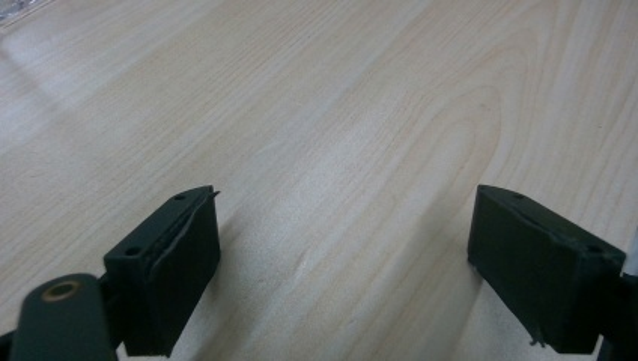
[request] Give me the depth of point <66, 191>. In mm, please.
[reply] Point <66, 191> appears at a camera distance of 115 mm.
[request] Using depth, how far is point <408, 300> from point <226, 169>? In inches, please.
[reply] The straight-line distance between point <408, 300> and point <226, 169> is 3 in.
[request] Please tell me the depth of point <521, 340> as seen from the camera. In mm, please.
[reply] Along the camera's viewing axis, point <521, 340> is 95 mm out.
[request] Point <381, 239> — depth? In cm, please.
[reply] In this image, the depth of point <381, 239> is roughly 11 cm.
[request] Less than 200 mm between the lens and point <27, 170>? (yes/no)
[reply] yes
